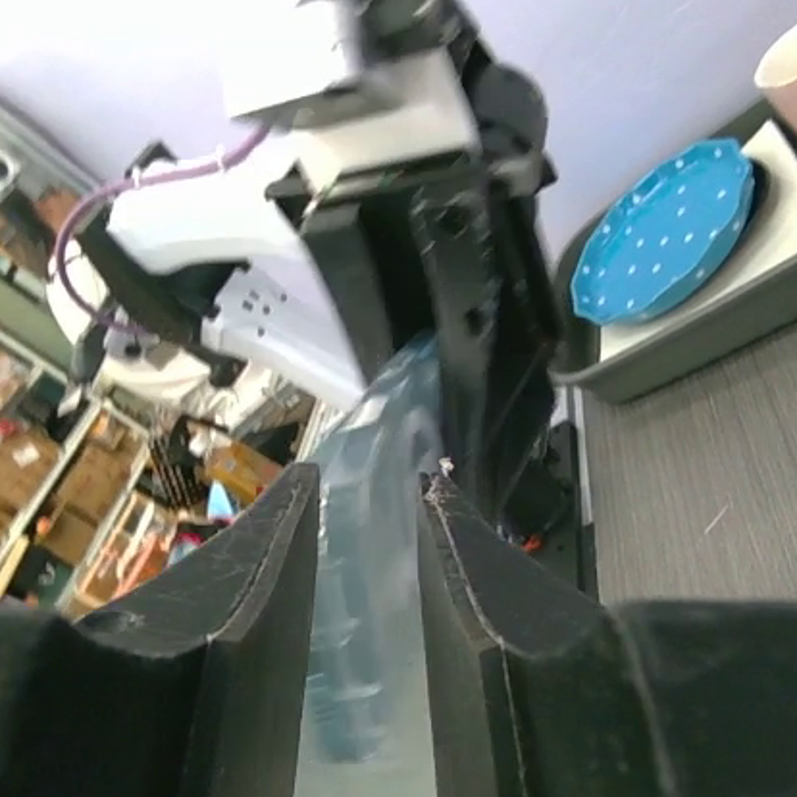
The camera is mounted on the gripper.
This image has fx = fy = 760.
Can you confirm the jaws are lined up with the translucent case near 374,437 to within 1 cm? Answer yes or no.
No.
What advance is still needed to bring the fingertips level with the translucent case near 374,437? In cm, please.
3.3 cm ahead.
